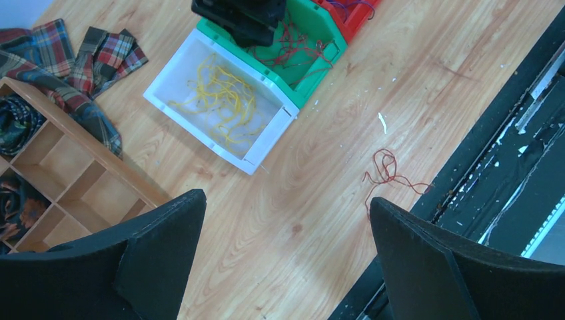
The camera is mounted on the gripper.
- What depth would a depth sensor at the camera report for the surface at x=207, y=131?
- Approximately 45.7 cm.
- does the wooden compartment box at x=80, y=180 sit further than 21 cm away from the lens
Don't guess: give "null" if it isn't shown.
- Yes.
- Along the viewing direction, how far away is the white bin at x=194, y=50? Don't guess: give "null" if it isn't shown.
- Approximately 41.0 cm.
